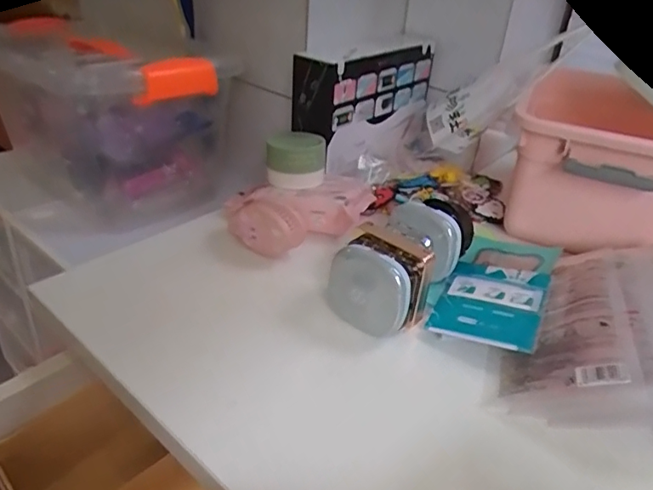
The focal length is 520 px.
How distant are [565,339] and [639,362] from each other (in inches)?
2.23

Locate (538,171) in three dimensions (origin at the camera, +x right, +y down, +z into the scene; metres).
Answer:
(0.215, -0.075, 0.524)

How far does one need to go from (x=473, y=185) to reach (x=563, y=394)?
0.349 metres

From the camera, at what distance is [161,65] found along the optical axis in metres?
0.525

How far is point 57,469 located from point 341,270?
0.324 m

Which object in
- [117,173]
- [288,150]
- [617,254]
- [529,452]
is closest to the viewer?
[529,452]

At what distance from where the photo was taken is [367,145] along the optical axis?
0.665 m

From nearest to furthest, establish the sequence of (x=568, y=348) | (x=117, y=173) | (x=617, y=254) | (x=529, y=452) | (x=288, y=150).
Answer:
(x=529, y=452), (x=568, y=348), (x=617, y=254), (x=288, y=150), (x=117, y=173)

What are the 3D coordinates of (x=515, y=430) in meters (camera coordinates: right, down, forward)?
(0.135, 0.132, 0.369)

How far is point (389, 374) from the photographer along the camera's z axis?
424 mm

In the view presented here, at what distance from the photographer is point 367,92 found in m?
0.620

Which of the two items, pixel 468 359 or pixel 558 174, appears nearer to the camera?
pixel 468 359

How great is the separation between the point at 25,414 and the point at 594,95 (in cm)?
73.8

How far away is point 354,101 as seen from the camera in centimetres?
60.7

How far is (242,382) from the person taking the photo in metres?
0.430

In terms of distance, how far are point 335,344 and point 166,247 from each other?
0.212 m

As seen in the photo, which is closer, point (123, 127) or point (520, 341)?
point (520, 341)

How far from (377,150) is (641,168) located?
1.015 ft

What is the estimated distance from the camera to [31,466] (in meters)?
0.456

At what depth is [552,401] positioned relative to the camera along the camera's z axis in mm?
371

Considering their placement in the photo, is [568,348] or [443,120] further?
[443,120]

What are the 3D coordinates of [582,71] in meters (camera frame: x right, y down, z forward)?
(0.329, -0.223, 0.664)

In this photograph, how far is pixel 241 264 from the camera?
20.29 inches
